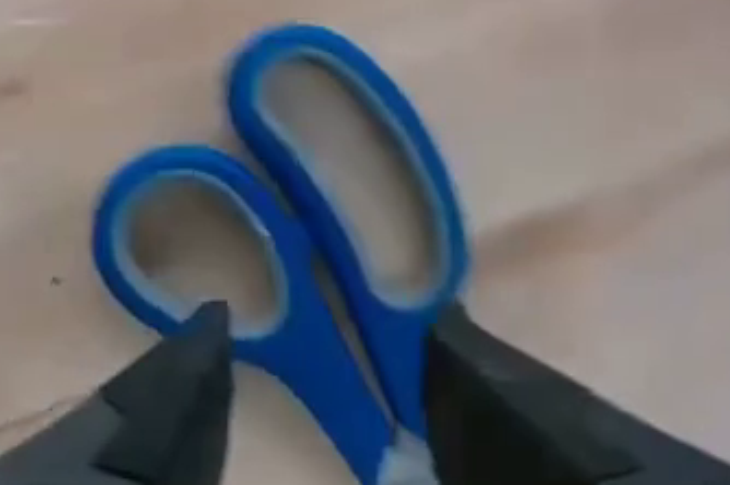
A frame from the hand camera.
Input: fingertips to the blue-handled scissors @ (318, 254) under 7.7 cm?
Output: yes
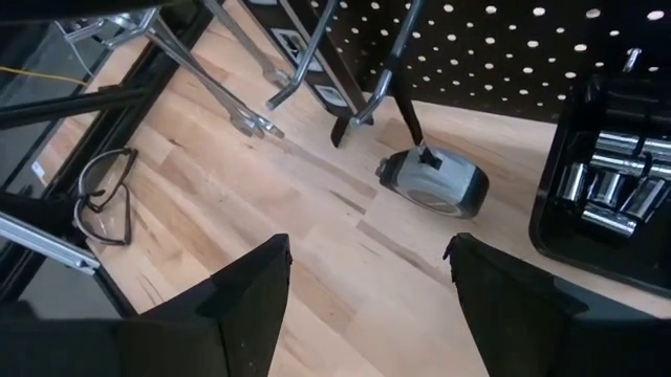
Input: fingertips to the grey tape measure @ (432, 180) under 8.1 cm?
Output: no
